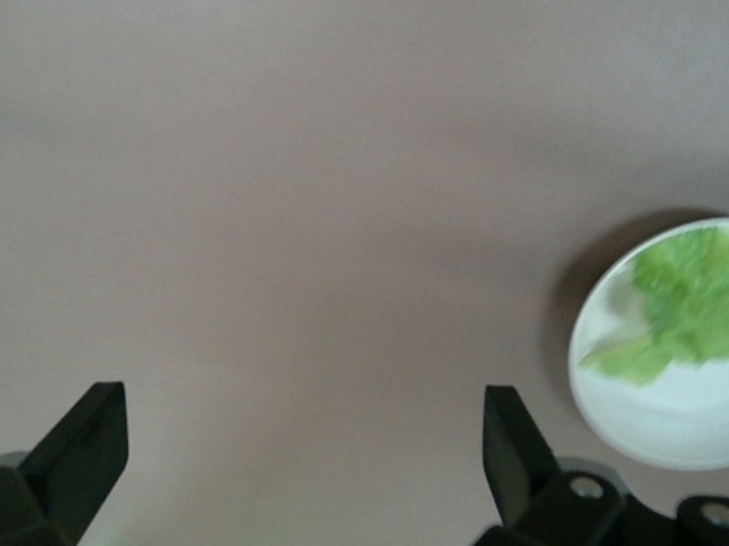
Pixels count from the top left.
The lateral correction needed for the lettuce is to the right.
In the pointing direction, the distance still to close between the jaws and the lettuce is 32.7 cm.
